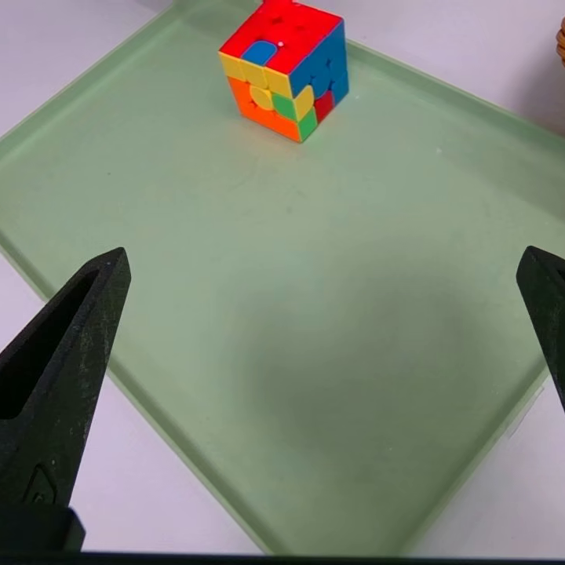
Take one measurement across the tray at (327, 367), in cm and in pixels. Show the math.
Real span ≈ 27.3 cm
Edges: (135, 404), (477, 99)
Span in the image = sqrt((477 - 135)^2 + (404 - 99)^2) = 458 px
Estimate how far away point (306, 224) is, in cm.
30.4
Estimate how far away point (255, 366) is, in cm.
26.9
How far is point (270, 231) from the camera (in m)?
0.307
